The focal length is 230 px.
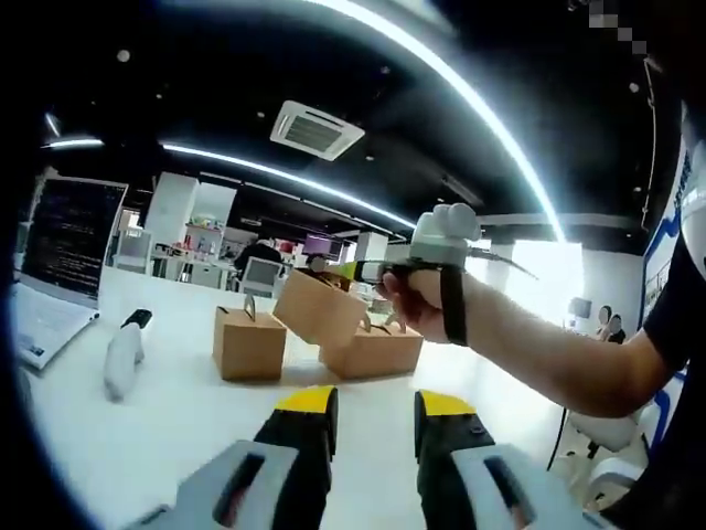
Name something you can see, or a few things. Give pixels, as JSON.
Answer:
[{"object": "white counter", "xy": [166, 409]}, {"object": "open laptop", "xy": [56, 265]}]

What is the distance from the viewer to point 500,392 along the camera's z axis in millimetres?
409

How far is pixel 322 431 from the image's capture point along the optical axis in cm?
7.1

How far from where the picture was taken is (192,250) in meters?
2.905

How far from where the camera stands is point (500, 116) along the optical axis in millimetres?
1481

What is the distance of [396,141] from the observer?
2.435 meters

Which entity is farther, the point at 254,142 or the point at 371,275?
the point at 254,142

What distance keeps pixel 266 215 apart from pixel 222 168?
1.966 metres

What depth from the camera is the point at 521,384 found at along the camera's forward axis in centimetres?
46.0

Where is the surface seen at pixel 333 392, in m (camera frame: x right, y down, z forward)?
(-0.018, 0.054, 0.107)

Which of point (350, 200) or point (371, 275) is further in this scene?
point (350, 200)

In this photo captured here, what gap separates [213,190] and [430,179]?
3.617 m

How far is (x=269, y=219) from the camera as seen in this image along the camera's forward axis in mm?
5411

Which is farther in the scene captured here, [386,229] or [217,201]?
[386,229]

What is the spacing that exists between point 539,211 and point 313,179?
4031mm

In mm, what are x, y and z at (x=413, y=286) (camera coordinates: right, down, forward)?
(47, 3, 248)

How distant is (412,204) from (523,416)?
4.333 metres

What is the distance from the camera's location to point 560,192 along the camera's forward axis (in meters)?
2.286
